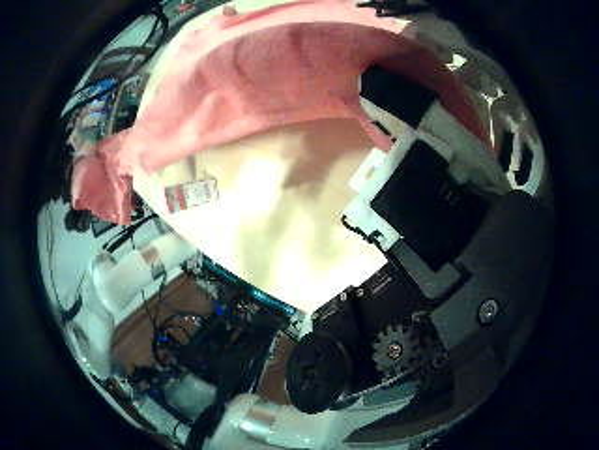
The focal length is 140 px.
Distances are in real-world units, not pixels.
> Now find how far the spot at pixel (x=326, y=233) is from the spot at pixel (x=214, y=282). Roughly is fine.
Approx. 457 mm.
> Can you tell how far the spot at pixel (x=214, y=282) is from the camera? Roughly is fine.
Approx. 438 mm.
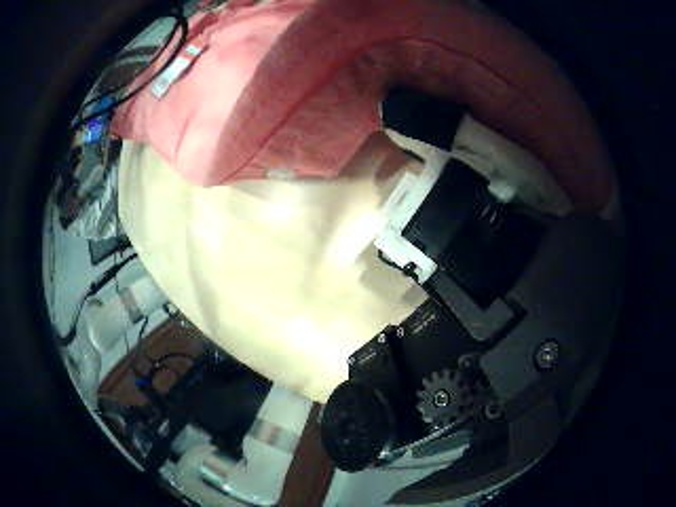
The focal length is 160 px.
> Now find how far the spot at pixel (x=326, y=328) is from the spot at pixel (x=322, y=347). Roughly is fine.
Approx. 34 mm.
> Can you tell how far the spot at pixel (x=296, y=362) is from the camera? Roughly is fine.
Approx. 184 mm.
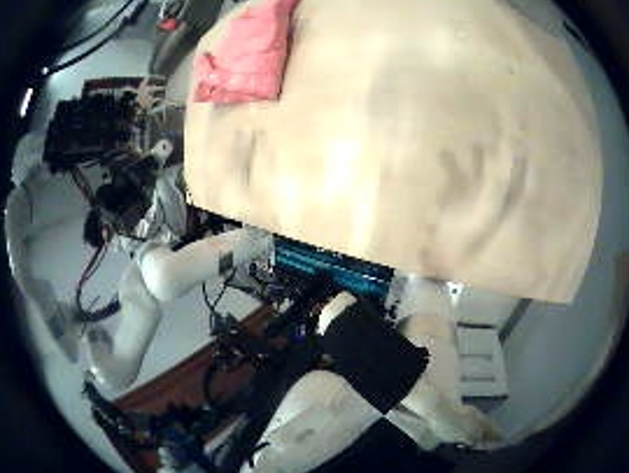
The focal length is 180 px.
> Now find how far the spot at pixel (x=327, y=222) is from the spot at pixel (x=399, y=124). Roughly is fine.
Approx. 210 mm.
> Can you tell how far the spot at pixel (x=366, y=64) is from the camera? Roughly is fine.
Approx. 197 mm.
